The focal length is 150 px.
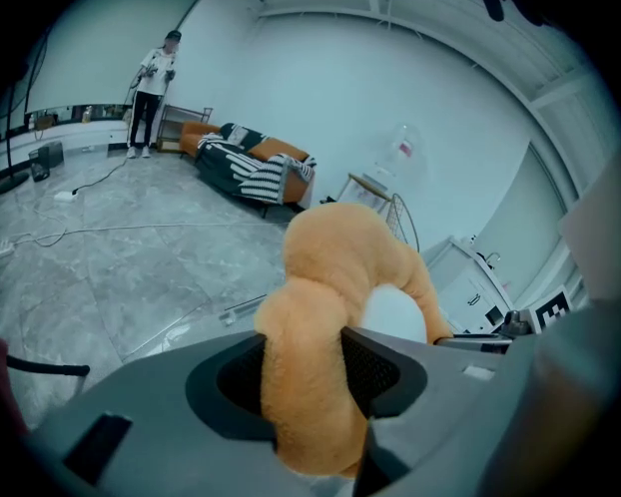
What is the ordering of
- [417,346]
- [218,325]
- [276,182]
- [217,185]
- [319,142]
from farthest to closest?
[319,142] > [217,185] > [276,182] > [218,325] > [417,346]

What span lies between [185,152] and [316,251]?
2.620m

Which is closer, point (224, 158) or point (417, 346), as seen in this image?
point (417, 346)

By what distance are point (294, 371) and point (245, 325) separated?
320 mm

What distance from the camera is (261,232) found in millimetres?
1117

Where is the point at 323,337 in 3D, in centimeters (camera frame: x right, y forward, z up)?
(0.8, 8.4, -5.5)

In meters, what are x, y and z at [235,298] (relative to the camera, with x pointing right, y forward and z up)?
(-0.335, 0.612, -0.224)

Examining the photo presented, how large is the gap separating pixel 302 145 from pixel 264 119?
2.249 feet

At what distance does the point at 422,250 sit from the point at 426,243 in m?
0.095

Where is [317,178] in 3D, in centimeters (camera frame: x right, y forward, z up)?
(8.3, 158.7, 78.1)

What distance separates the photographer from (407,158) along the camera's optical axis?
1073 mm

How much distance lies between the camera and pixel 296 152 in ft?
4.710

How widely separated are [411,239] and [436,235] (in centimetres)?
27.2

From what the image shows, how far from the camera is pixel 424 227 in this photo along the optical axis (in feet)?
4.350

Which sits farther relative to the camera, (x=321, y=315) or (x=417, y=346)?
(x=321, y=315)

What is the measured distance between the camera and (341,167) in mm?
1454

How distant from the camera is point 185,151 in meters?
1.381

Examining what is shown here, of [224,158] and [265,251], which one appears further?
[224,158]

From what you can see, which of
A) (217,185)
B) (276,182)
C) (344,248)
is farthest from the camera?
(217,185)

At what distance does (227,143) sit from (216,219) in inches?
44.48

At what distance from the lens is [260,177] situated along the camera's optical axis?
1.049m

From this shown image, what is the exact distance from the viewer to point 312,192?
1663mm

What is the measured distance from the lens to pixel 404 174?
1242mm
